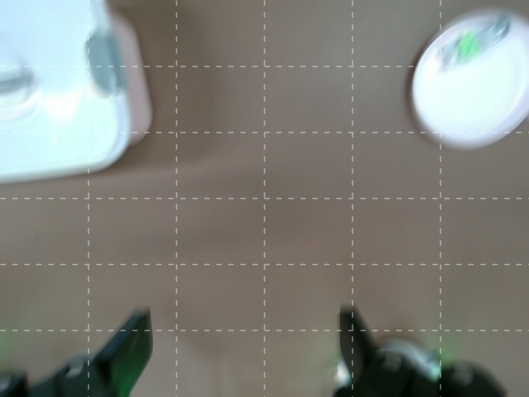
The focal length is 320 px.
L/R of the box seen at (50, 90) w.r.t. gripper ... Left
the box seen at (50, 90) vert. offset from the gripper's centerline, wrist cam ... 16.6cm up
